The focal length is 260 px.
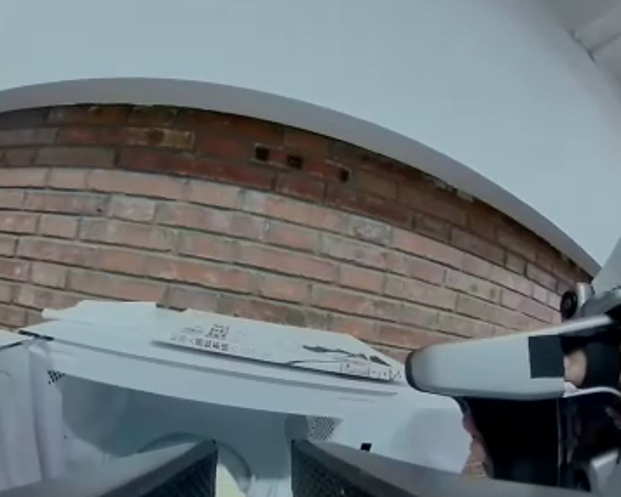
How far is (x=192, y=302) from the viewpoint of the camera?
20.09 inches

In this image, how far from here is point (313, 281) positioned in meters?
0.59

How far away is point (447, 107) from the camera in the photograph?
59.3 cm

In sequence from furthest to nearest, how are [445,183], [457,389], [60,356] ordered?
[445,183] > [60,356] > [457,389]

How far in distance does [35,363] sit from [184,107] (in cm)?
60.7

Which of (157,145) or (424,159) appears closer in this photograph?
(157,145)

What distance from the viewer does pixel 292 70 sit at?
49.0 cm

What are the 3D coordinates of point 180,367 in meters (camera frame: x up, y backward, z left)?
(-0.090, -0.172, 0.100)

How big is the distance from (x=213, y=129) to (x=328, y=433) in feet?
2.04

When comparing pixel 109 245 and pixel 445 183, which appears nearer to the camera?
pixel 109 245

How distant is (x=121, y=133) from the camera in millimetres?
513

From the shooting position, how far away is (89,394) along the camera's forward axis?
0.23 metres

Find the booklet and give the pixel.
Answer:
(257, 344)

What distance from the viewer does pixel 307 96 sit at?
490 mm

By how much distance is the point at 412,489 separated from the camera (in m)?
0.06

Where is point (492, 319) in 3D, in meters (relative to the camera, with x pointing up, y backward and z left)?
(-0.190, -0.743, -0.569)

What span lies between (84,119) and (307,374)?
0.74 metres

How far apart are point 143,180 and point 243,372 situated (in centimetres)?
52.0
